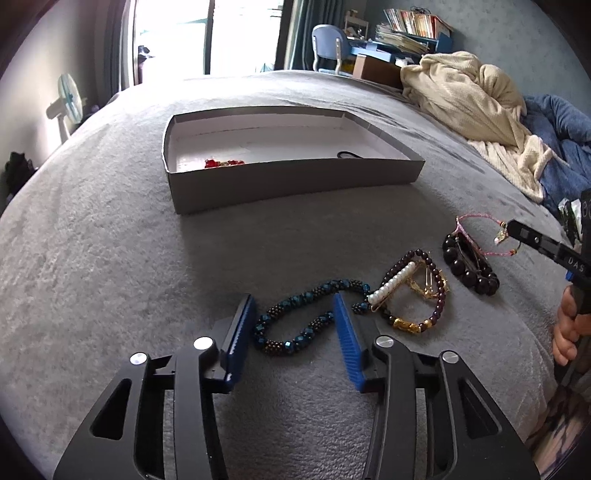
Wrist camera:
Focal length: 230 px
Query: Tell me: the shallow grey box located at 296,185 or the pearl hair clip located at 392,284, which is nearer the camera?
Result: pearl hair clip
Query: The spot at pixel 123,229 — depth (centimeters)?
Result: 14.1
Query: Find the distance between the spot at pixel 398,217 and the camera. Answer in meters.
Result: 0.204
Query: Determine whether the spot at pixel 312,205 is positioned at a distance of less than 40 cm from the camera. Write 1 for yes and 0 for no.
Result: 1
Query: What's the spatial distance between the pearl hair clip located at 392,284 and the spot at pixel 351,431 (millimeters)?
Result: 92
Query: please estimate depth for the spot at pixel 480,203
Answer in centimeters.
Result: 28.6
